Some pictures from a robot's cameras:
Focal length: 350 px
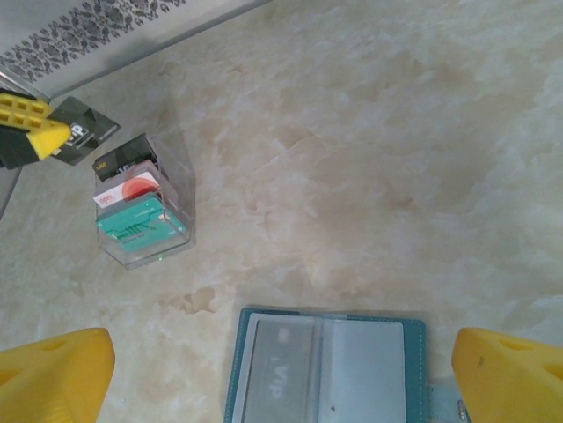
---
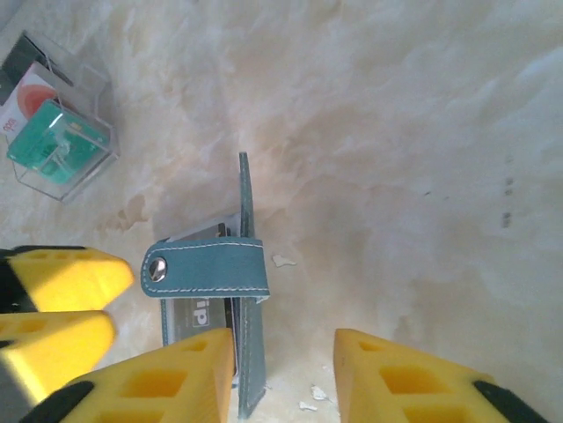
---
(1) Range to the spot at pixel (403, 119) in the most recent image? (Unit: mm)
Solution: Its depth is about 172 millimeters.
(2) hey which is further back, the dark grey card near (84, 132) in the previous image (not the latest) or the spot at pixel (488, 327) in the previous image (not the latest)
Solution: The more distant is the dark grey card near (84, 132) in the previous image (not the latest).
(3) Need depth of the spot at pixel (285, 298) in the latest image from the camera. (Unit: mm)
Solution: Depth: 196 millimeters.
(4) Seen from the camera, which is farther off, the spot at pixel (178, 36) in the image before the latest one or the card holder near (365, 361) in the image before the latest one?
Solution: The spot at pixel (178, 36) in the image before the latest one is further away.
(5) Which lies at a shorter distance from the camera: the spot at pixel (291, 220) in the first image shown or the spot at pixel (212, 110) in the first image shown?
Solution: The nearer one is the spot at pixel (291, 220) in the first image shown.
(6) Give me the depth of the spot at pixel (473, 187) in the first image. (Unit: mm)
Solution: The spot at pixel (473, 187) in the first image sits about 269 millimeters away.
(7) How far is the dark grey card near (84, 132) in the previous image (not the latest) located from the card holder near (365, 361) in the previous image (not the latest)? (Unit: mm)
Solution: approx 331 millimeters
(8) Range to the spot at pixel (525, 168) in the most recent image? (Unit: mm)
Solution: 140 millimeters, roughly.
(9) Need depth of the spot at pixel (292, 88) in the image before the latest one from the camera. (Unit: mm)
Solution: The depth is 406 millimeters.
